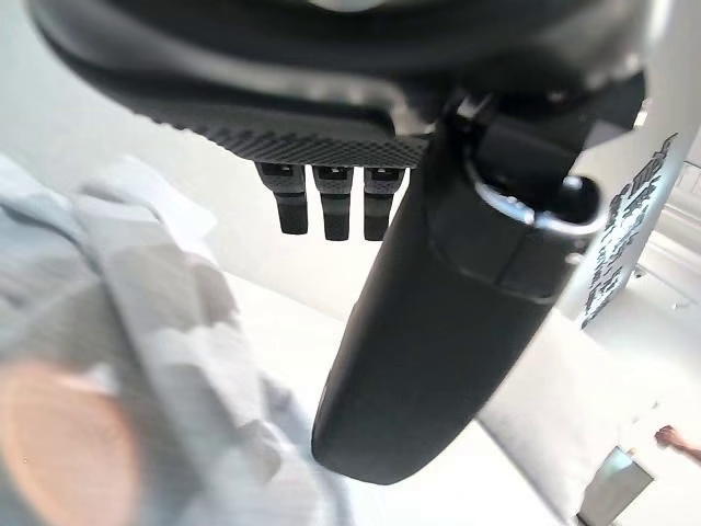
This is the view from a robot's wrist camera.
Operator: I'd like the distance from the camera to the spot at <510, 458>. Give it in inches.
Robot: I'd estimate 26.5 inches.
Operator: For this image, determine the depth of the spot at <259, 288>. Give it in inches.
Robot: Somewhere near 21.0 inches.
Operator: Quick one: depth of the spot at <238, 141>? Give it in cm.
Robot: It's 6.8 centimeters away.
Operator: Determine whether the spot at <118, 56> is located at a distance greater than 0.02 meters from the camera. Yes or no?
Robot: Yes
